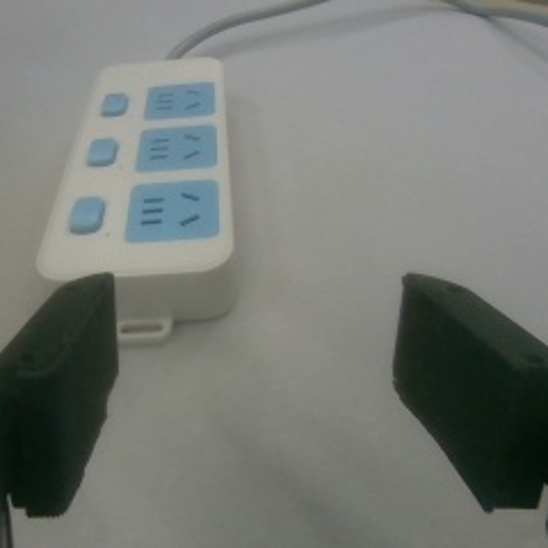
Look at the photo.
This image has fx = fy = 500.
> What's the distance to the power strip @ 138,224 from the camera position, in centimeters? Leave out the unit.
18.2
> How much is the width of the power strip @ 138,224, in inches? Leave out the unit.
2.7
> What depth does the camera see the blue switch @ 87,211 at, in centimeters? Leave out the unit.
18.6
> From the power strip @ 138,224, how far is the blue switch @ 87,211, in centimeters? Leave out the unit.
2.1
